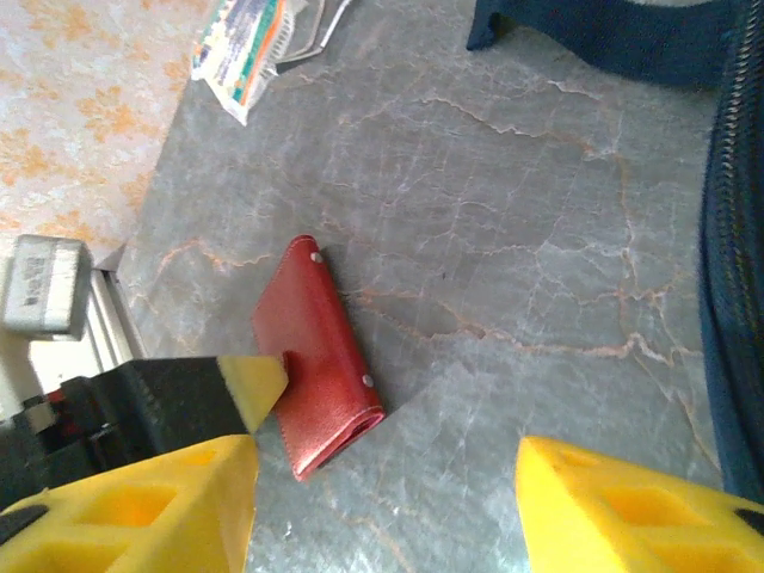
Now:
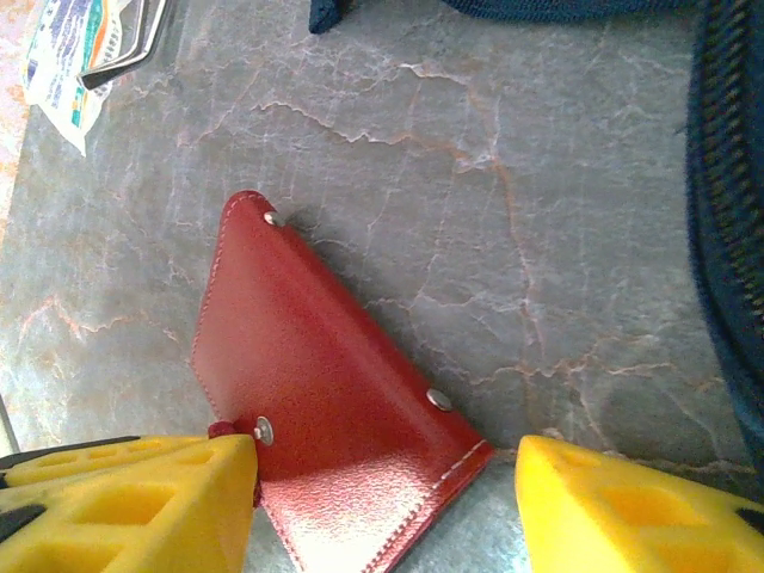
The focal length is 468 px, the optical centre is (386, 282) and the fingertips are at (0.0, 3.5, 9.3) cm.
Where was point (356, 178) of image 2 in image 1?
[501, 159]
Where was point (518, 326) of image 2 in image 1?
[619, 266]
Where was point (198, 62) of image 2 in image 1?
[366, 61]
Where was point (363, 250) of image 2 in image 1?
[502, 210]
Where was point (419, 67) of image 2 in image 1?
[563, 84]
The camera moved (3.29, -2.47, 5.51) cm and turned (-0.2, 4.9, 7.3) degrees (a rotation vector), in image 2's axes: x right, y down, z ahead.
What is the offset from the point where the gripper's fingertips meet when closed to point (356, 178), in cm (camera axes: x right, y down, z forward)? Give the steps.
Match in image 1: (501, 159)
Lens distortion: small
With the camera's turn undone = (501, 159) rotated by (0.2, -4.9, -7.3) degrees = (443, 148)
Shift in x = 443 - 356 = 87 px
Pixels from centre = 443 - 386 = 57 px
Depth = (focal length · move right - pixels from centre · move ahead) / shift = (468 · 3.29 - 57 · 5.51) / 87 = (1539.72 - 314.07) / 87 = 1225.65 / 87 = 14.1 cm
Right of the camera = (x - centre x) · depth / focal length = (356 - 386) · 14.1 / 468 = -0.9 cm
Down from the camera = (y - centre y) · depth / focal length = (178 - 282) · 14.1 / 468 = -3.1 cm
From the fingertips = (right, down, depth) - fingertips = (-0.9, -3.1, 14.1) - (0.0, 3.5, 9.3) = (-0.9, -6.6, 4.8) cm
Between the fingers? no
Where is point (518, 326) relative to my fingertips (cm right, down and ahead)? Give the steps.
Match in image 1: (619, 266)
Lens distortion: small
With the camera's turn undone = (619, 266) rotated by (0.2, -4.9, -7.3) degrees = (567, 239)
Shift in y = 239 - 326 = -87 px
Pixels from centre = 239 - 282 = -43 px
Depth = (focal length · move down - pixels from centre · move ahead) / shift = (468 · (-2.47) - (-43) · 5.51) / (-87) = (-1155.96 - (-236.93)) / (-87) = -919.03 / (-87) = 10.6 cm
Right of the camera = (x - centre x) · depth / focal length = (518 - 386) · 10.6 / 468 = 3.0 cm
Down from the camera = (y - centre y) · depth / focal length = (326 - 282) · 10.6 / 468 = 1.0 cm
From the fingertips = (right, down, depth) - fingertips = (3.0, 1.0, 10.6) - (0.0, 3.5, 9.3) = (3.0, -2.5, 1.3) cm
Between the fingers? no
